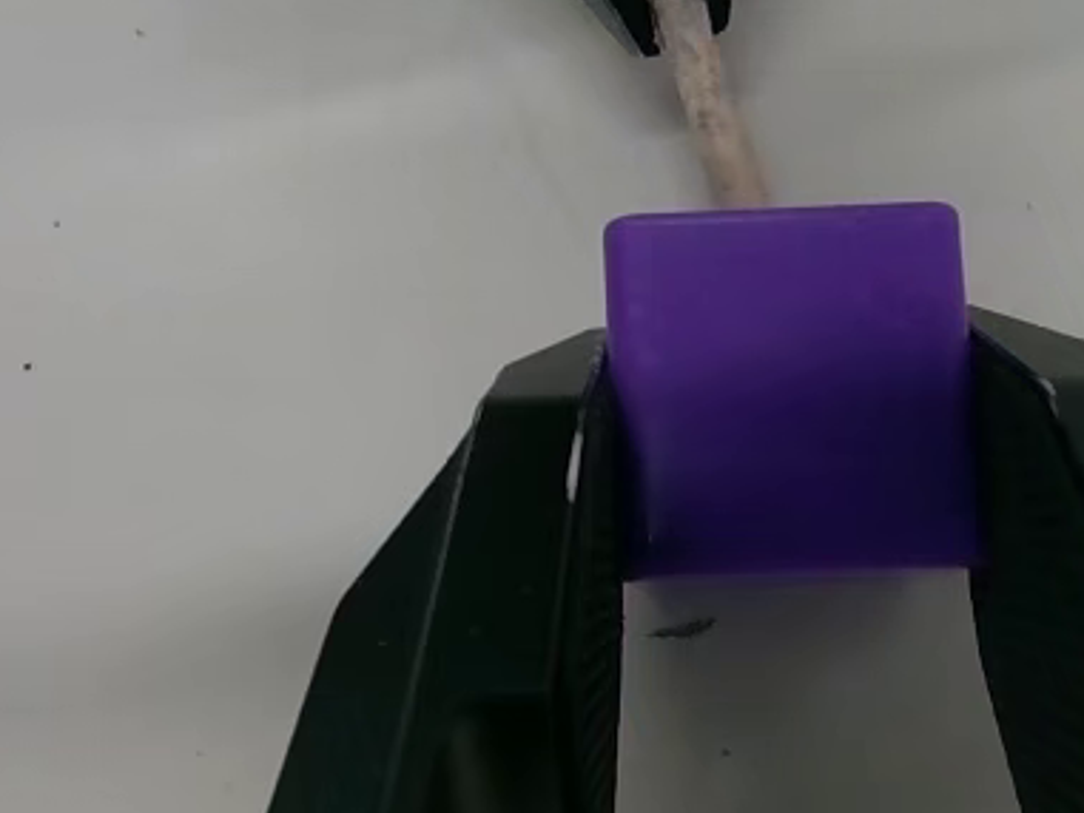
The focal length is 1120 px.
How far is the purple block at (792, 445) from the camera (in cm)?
8.4
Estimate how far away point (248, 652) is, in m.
0.100
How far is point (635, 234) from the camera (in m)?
0.086
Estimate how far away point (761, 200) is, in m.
0.104
